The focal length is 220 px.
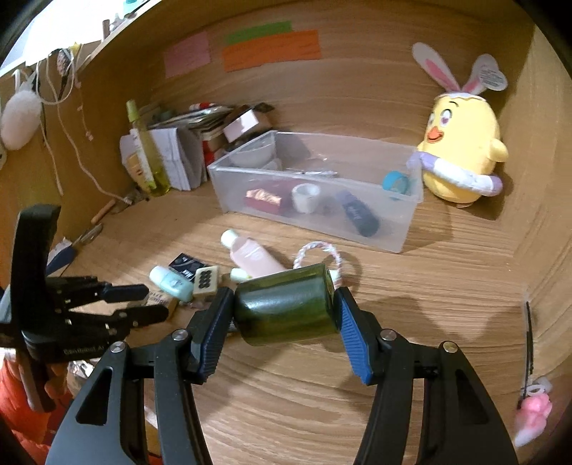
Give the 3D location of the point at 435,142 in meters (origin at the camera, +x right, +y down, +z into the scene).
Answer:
(0.217, -0.134, 0.237)

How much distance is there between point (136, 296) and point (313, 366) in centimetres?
19.2

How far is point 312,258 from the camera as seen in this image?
236 millimetres

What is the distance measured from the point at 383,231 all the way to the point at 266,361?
0.17 m

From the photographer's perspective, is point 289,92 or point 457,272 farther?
point 289,92

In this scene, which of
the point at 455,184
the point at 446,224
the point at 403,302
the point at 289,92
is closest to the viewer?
the point at 403,302

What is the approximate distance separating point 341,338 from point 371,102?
39.1 cm

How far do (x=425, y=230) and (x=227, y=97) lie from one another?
1.518ft

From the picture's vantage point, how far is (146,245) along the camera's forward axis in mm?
293

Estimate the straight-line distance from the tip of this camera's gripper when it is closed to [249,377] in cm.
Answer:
7.9

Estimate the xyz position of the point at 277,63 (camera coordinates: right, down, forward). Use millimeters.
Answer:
(-9, -340, 333)

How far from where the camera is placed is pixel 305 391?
0.437 ft

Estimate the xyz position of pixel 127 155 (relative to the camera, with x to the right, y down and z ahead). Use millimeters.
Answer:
(-363, -193, 399)

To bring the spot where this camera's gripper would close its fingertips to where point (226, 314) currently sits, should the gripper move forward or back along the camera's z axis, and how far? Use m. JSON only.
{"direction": "back", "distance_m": 0.031}

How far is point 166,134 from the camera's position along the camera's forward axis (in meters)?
0.33

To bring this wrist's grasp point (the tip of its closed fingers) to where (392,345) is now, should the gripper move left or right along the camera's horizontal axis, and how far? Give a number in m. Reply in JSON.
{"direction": "right", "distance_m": 0.038}

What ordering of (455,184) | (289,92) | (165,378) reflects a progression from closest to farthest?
(165,378), (455,184), (289,92)

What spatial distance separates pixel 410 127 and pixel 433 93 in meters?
0.09

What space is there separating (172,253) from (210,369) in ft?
0.79

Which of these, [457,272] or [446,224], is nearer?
[457,272]

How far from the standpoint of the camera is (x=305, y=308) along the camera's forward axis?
10.2cm

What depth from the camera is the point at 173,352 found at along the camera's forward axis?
0.06 m

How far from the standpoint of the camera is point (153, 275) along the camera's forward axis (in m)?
0.23

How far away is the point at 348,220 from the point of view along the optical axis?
0.23 metres

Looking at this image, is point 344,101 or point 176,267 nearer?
point 176,267

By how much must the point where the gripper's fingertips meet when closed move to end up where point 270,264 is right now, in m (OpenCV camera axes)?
(-0.012, -0.012, 0.076)

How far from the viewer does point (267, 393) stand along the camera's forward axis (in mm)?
135
